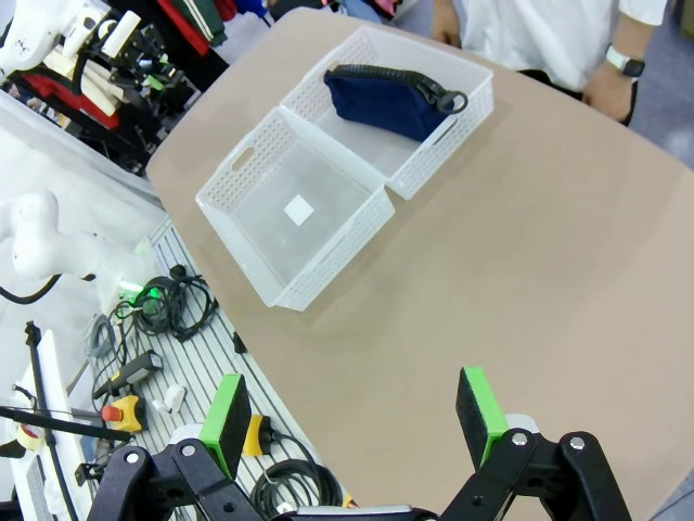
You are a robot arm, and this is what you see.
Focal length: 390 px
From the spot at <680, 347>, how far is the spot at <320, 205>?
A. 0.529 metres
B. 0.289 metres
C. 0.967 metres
A

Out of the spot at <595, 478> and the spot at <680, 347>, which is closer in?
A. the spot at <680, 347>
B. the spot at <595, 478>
B

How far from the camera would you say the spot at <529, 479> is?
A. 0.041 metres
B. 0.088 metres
B

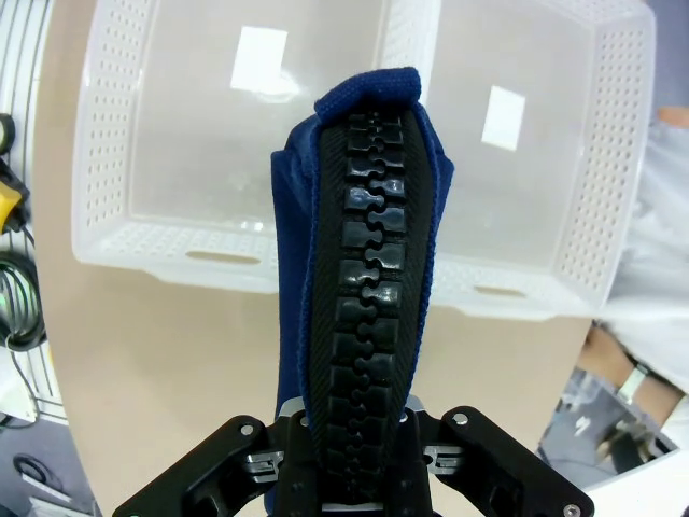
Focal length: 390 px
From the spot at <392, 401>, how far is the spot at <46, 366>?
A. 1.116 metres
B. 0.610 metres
B

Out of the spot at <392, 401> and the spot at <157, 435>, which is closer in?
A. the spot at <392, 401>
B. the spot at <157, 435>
A

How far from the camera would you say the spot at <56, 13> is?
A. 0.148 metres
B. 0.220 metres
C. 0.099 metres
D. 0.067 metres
B

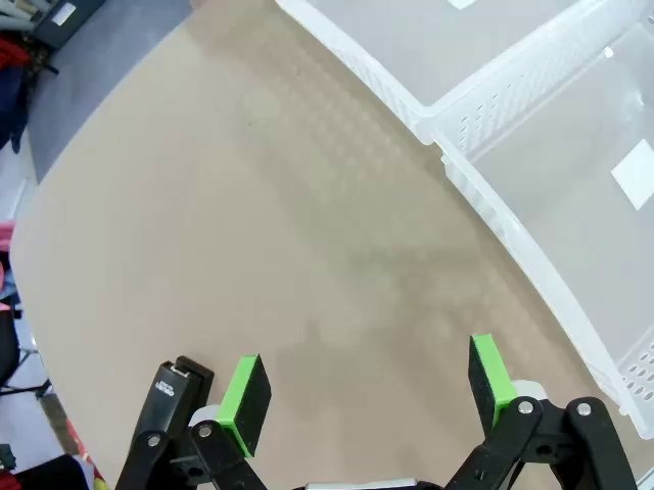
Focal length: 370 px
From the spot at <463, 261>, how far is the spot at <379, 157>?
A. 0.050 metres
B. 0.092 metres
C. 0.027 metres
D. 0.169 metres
B

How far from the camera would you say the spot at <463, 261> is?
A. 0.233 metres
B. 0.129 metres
A

